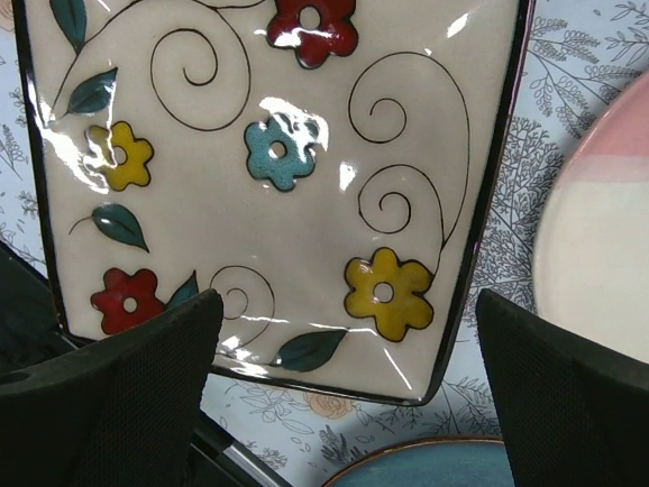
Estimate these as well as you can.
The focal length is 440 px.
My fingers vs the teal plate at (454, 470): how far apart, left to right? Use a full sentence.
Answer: The lateral offset of the teal plate at (454, 470) from the gripper fingertips is 60 mm to the right.
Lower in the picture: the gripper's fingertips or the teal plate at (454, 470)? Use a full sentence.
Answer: In the picture, the teal plate at (454, 470) appears lower than the gripper's fingertips.
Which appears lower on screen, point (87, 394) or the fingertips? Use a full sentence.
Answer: In the 2D image, point (87, 394) appears lower than the fingertips.
